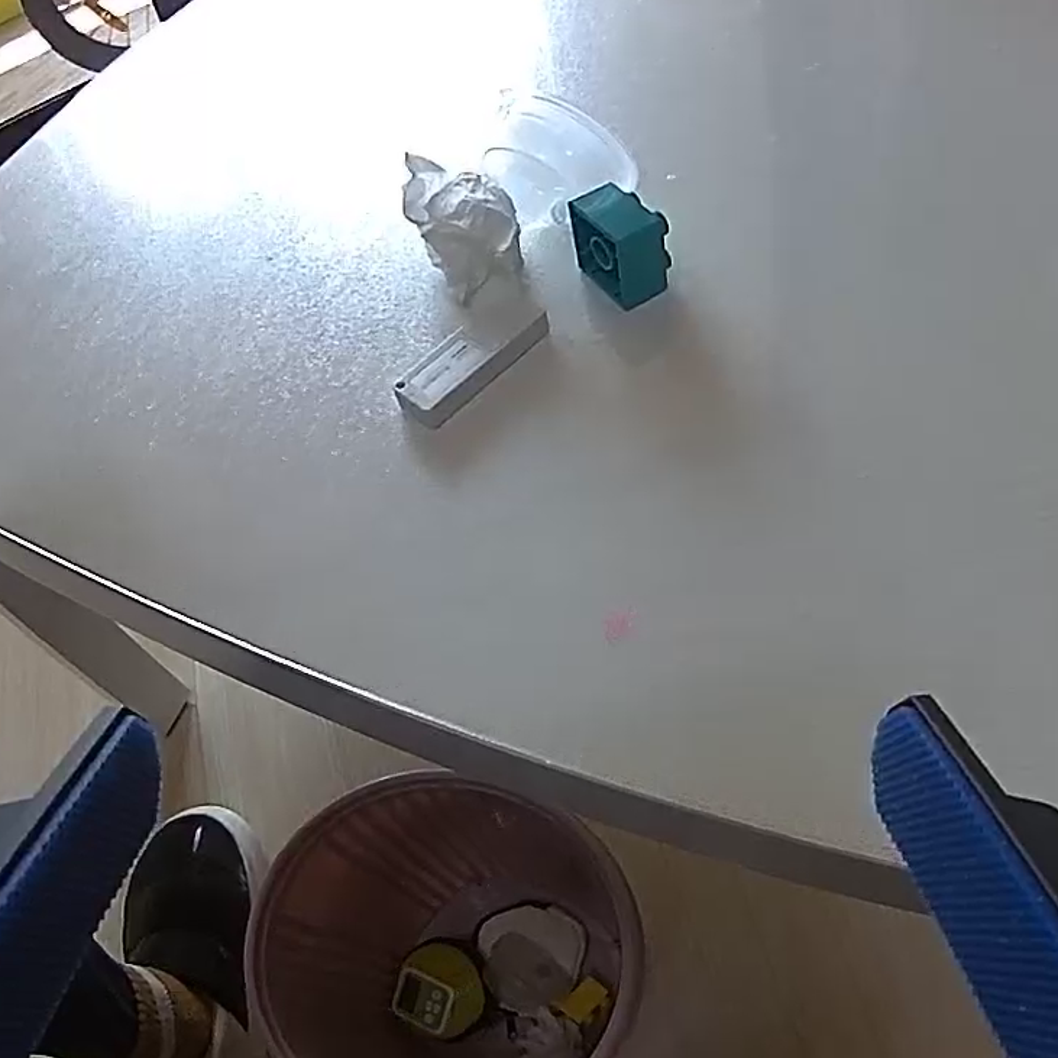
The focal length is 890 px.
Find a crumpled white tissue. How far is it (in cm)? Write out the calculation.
Position in the image: (465, 220)
Edge pixels: (421, 237), (502, 186)
Span in the image = √((502 − 421)² + (237 − 186)²) = 96 px
True span ≈ 3.6 cm
Depth = focal length × true span ÷ span in the image = 890 × 3.6 ÷ 96 = 33.4 cm
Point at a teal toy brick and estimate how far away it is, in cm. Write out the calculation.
Position in the image: (621, 245)
Edge pixels: (595, 189), (650, 299)
Span in the image = √((650 − 595)² + (299 − 189)²) = 123 px
True span ≈ 4.3 cm
Depth = focal length × true span ÷ span in the image = 890 × 4.3 ÷ 123 = 31.1 cm
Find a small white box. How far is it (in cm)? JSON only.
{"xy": [471, 371], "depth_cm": 29.4}
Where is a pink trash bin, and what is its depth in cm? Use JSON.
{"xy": [445, 955], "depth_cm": 55.7}
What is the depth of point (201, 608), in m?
0.268
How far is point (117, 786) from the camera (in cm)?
9.7
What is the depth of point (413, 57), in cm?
46.5
